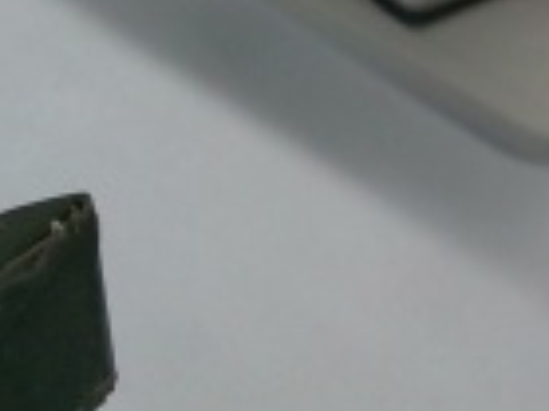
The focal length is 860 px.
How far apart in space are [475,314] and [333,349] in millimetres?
35

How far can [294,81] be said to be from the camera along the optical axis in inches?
10.17

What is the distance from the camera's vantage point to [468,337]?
199 mm

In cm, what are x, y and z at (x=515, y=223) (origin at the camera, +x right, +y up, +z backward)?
(6.3, -0.5, -21.6)

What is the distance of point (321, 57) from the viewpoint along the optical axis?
0.861 ft

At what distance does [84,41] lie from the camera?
279 millimetres

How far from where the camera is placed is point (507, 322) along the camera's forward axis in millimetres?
200

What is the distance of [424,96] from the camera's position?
9.64 inches

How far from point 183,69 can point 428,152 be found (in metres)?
0.080

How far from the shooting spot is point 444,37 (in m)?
0.248

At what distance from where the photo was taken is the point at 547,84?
23.1cm

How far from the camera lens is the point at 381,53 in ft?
0.820

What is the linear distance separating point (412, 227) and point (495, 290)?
28 millimetres

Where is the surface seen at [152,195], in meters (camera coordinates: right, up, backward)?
(-0.031, 0.003, -0.237)

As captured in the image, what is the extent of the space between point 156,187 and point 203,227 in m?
0.019

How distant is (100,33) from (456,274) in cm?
14.0

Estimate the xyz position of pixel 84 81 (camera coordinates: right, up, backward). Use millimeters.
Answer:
(-54, 37, -268)

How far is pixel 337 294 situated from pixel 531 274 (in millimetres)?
48
